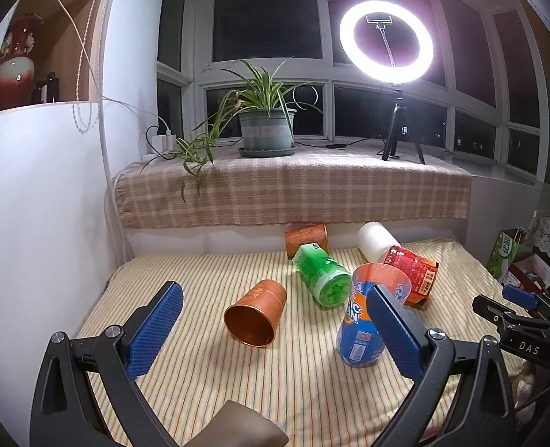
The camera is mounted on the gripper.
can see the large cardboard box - NO
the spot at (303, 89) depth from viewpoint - 41 in
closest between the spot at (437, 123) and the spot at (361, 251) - the spot at (361, 251)
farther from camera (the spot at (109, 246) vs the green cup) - the spot at (109, 246)
